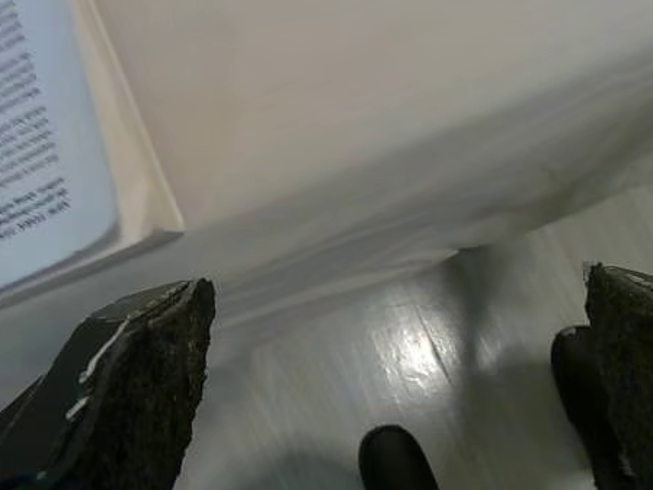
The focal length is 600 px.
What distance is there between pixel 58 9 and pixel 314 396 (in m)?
0.528

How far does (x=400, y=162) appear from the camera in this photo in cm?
23.3

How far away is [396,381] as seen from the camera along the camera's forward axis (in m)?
0.653

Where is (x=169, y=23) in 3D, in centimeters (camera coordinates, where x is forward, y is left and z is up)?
(21.7, 5.8, 8.2)

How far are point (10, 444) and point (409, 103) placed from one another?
0.189 m

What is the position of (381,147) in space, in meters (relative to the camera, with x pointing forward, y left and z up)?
(0.225, -0.021, 0.037)

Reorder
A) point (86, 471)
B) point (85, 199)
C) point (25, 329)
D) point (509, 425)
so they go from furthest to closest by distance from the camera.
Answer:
point (509, 425) > point (25, 329) > point (85, 199) > point (86, 471)

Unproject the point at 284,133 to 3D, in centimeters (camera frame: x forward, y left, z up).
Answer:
(21.7, 1.5, 4.1)

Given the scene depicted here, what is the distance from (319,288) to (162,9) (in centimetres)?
16.8

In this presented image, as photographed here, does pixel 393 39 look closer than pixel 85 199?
No

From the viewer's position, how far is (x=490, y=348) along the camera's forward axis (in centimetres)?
65.0

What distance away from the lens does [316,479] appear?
0.644 metres

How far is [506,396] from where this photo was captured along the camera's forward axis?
64.6 cm

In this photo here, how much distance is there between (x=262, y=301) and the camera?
0.302 m

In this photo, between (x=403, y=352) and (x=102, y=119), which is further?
(x=403, y=352)

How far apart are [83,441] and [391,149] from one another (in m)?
0.181

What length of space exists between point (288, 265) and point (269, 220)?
0.044 metres

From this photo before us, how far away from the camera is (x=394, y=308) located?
0.659 m

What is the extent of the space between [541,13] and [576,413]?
0.534 meters

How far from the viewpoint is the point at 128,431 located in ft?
0.239

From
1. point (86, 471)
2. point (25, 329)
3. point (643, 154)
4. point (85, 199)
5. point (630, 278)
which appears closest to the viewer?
point (86, 471)

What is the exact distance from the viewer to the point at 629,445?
0.090m
